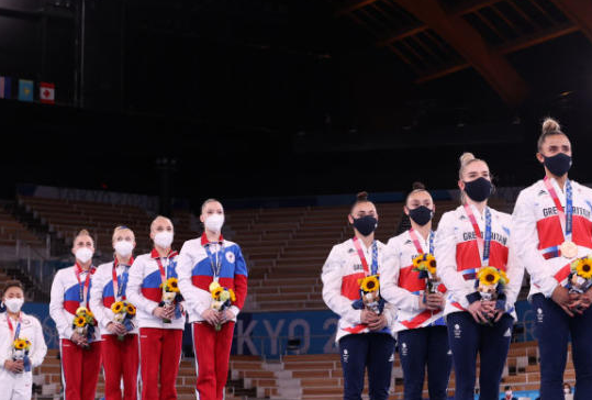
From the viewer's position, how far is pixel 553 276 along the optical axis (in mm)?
6382

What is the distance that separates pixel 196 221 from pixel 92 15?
7.90 m

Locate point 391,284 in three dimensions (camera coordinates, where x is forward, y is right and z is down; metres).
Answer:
(7.86, 0.69, 0.61)

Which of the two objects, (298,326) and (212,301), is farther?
(298,326)

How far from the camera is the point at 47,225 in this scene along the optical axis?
33.2 meters

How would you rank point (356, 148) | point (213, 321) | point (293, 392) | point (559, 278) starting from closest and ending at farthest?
point (559, 278)
point (213, 321)
point (293, 392)
point (356, 148)

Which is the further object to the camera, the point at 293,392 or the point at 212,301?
the point at 293,392

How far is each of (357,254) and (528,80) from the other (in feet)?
85.8

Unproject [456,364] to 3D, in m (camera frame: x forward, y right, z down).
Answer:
(7.12, 1.06, 1.08)

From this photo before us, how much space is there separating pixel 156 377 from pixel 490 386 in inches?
150

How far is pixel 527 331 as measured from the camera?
28.5 meters

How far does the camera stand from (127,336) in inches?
411

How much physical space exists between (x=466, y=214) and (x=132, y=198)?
3023cm

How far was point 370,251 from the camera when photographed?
8.64 m

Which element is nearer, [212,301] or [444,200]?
[212,301]

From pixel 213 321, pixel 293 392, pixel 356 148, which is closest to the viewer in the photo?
pixel 213 321

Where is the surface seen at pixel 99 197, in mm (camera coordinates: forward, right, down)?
(36118, -6538, -94)

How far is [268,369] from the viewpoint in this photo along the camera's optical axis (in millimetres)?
28982

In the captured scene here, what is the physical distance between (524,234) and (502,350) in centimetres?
100

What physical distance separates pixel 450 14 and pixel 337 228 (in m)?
7.67

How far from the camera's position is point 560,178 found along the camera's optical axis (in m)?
6.64

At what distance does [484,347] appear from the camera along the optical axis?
23.6ft

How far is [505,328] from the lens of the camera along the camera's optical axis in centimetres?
719
